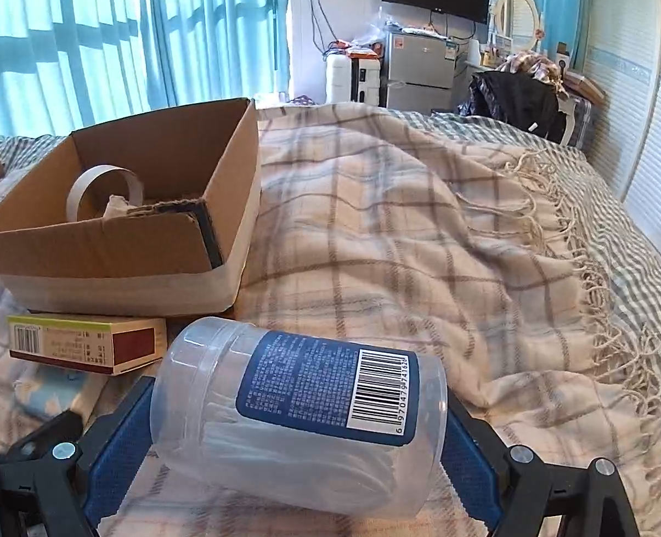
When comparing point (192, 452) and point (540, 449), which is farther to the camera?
point (540, 449)

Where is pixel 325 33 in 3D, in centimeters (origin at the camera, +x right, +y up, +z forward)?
(1.2, 148.6, 176.5)

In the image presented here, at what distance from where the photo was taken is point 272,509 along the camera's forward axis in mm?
113

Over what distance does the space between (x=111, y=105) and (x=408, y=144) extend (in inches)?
67.34

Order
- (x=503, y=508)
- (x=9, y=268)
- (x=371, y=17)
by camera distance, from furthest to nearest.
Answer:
(x=371, y=17)
(x=9, y=268)
(x=503, y=508)

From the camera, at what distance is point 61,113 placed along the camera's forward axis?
3.123 feet

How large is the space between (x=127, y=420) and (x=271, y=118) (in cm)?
47.7

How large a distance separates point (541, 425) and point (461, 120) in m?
0.528

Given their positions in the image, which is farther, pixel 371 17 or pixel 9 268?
pixel 371 17

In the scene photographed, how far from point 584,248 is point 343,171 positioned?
0.287m

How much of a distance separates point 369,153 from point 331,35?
6.349 feet

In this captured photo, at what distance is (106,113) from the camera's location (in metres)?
1.316

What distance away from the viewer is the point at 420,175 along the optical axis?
0.328 m

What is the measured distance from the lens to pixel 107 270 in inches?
7.17

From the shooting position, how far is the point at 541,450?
0.499ft

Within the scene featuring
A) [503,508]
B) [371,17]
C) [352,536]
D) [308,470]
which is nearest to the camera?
[503,508]

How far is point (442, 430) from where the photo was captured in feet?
0.281

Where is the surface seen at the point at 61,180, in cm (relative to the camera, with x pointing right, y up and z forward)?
(-28.1, 10.0, 26.8)

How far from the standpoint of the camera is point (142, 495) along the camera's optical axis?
4.61 inches

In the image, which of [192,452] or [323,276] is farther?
[323,276]

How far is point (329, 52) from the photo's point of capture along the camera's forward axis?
5.686 ft

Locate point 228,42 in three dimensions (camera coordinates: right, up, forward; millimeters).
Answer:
(-618, 1498, 1789)

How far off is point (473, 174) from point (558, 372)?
0.752 feet
